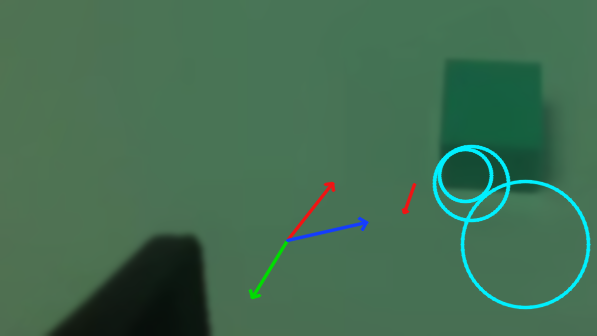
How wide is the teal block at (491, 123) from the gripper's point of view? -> In reality, the teal block at (491, 123) is 1.7 inches wide.
